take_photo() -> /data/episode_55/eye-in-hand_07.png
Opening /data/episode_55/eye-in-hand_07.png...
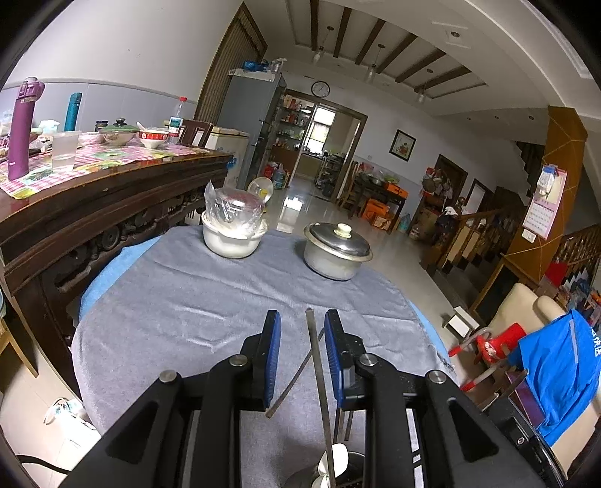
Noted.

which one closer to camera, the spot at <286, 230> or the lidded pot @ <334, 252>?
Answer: the lidded pot @ <334, 252>
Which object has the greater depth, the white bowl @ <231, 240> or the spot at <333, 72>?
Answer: the spot at <333, 72>
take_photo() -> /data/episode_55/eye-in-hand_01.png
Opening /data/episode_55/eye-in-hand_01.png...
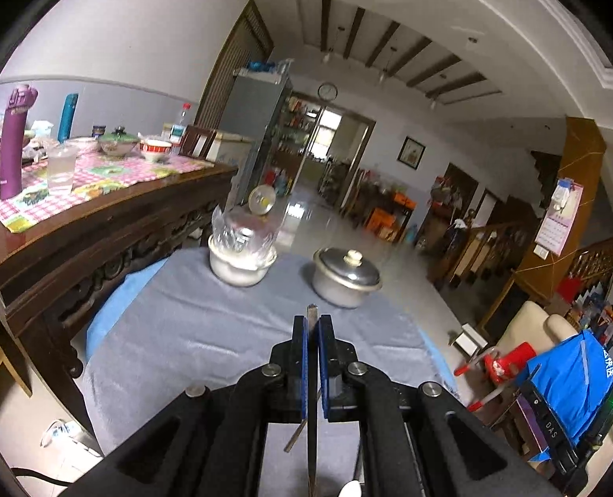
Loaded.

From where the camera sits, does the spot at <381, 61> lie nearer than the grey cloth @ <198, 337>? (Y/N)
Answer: N
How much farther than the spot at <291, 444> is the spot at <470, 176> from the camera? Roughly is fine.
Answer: 4.1 meters
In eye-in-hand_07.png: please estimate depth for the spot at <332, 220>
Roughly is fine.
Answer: 3.5 meters
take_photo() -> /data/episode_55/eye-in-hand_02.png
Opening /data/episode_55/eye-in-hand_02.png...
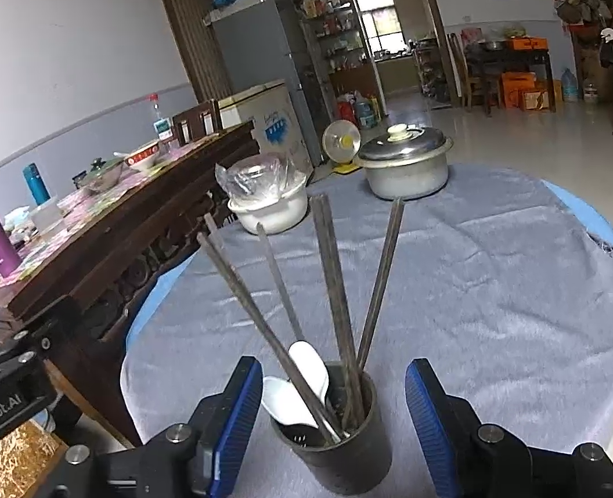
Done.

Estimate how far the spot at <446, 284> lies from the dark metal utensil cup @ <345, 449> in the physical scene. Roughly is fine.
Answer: 0.3 meters
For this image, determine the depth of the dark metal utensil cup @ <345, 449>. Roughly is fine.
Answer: 0.2 meters
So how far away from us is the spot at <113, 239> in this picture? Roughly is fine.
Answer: 0.6 meters
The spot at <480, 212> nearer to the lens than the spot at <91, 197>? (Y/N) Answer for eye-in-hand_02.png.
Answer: Y
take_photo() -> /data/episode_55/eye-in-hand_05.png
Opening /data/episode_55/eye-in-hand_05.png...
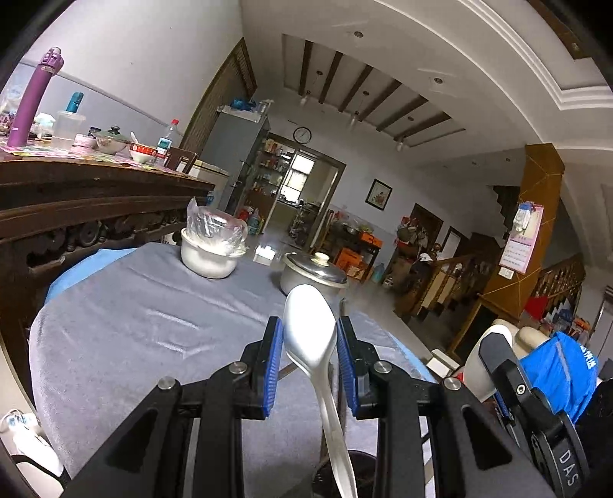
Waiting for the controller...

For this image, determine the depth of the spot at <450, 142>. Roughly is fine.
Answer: 2.8 meters
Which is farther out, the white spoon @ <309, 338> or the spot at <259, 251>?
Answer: the spot at <259, 251>
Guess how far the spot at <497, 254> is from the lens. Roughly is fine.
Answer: 4.0 meters
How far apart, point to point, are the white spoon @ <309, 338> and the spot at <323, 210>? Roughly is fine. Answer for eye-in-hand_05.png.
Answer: 4.9 meters
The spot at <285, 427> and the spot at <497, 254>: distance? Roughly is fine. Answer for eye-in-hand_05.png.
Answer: 5.8 meters
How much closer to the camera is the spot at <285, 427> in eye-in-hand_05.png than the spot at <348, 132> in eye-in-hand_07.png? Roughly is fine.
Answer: 4.0 meters
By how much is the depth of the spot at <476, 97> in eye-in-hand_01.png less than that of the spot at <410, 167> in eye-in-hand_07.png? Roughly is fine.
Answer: 2.0 meters
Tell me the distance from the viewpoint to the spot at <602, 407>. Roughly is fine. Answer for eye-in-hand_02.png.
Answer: 0.2 meters
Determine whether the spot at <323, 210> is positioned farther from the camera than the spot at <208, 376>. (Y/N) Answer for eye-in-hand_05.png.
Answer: Y
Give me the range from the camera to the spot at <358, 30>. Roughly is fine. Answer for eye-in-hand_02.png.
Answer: 4.1 meters
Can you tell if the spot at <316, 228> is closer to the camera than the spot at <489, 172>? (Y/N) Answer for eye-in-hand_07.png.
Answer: Y
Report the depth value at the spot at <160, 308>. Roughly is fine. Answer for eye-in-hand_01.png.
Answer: 0.4 meters
